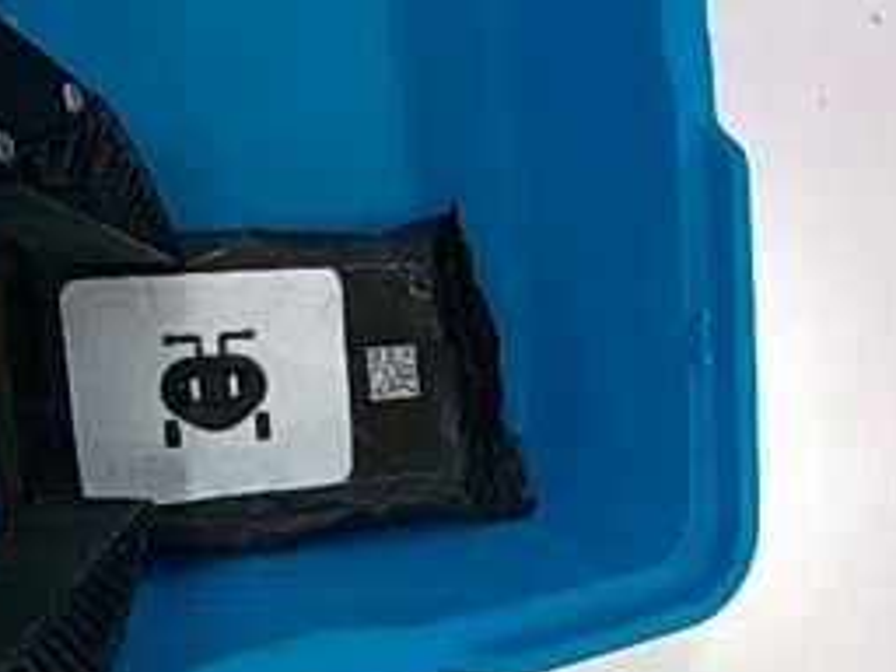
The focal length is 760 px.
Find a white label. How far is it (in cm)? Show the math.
Pixel: (208, 386)
Opposite edges: (72, 396), (344, 376)
Size in the image = sqrt((344 - 72)^2 + (396 - 376)^2) = 273 px
True size: about 6.8 cm
Depth = focal length * true size / size in the image = 760 * 6.8 / 273 = 18.9 cm
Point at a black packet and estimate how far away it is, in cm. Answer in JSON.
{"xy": [435, 456], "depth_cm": 21.8}
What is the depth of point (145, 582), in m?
0.19
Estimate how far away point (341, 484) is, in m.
0.21
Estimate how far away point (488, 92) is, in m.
0.23
